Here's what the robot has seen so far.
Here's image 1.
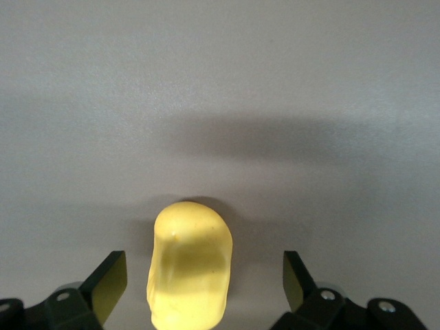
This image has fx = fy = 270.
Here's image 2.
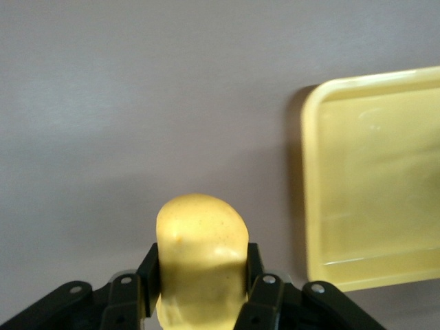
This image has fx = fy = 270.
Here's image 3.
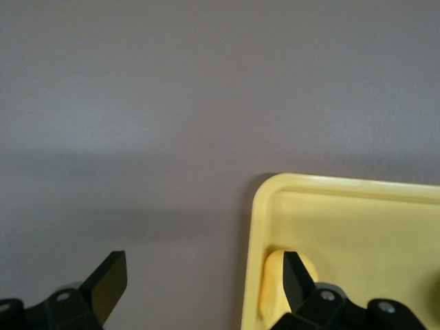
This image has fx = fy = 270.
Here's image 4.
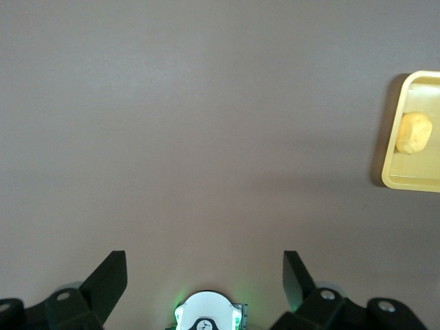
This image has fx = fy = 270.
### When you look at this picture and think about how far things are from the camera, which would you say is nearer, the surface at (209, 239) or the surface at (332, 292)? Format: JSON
{"answer": "surface at (332, 292)"}

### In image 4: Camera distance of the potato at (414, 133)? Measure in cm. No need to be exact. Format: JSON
{"answer_cm": 59}

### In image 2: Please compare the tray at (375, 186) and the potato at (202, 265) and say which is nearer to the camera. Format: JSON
{"answer": "potato"}

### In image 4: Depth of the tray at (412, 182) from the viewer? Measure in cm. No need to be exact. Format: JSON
{"answer_cm": 62}

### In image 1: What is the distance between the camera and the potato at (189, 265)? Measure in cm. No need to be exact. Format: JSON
{"answer_cm": 16}

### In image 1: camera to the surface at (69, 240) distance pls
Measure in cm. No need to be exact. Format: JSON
{"answer_cm": 20}

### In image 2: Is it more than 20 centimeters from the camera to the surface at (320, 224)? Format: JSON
{"answer": true}

